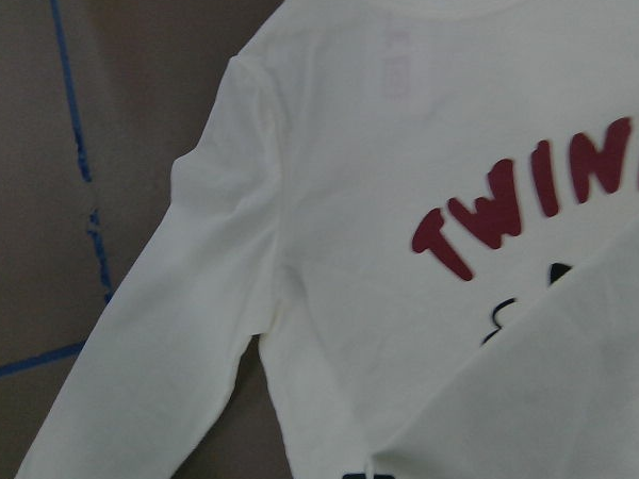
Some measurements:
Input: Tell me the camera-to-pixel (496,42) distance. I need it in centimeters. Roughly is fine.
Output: 31 cm
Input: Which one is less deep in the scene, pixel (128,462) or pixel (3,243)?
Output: pixel (128,462)
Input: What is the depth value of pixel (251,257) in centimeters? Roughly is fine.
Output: 37 cm
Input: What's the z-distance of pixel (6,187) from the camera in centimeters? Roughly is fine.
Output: 50 cm
